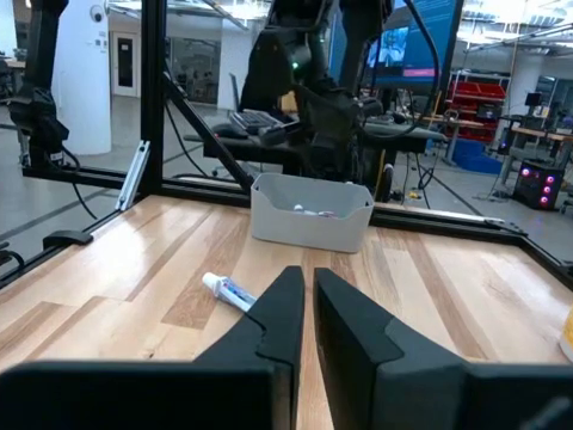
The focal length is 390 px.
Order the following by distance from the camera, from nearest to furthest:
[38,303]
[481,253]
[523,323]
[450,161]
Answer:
[38,303] < [523,323] < [481,253] < [450,161]

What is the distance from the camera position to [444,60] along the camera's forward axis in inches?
38.08

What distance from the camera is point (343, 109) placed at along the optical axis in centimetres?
51.1

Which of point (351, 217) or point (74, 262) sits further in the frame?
point (351, 217)

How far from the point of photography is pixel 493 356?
40.6 centimetres

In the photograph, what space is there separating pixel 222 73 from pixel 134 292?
429.7 cm

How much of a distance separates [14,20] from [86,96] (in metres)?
1.27

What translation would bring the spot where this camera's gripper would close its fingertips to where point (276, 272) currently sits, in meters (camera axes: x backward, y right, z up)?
(-0.417, -0.020, -0.059)

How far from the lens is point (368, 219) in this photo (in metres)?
0.59

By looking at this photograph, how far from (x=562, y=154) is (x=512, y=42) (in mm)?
1753

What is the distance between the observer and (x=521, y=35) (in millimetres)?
4615

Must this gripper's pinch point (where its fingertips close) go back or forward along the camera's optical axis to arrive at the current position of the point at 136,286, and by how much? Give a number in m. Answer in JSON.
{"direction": "forward", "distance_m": 0.340}

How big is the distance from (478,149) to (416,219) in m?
4.54

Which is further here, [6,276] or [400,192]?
[400,192]

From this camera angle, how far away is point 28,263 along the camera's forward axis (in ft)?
1.52

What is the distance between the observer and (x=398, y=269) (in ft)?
1.92

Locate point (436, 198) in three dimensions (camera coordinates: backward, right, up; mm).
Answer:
(-3603, 1369, 147)

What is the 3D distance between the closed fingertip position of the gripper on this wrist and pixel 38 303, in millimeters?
394

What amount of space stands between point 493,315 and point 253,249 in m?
0.33

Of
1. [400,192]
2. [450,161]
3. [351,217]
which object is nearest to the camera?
[351,217]

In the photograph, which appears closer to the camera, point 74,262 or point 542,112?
point 74,262

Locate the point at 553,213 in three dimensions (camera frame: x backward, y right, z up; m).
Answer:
(-3.761, 2.538, 0.017)

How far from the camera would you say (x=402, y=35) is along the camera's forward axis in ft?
3.65

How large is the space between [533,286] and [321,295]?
2.051ft

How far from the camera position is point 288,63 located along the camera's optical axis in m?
0.46

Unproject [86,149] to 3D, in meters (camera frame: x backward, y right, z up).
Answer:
(-3.486, -1.839, 0.598)

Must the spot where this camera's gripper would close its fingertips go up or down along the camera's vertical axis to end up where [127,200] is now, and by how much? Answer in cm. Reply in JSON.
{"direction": "up", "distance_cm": 4.6}
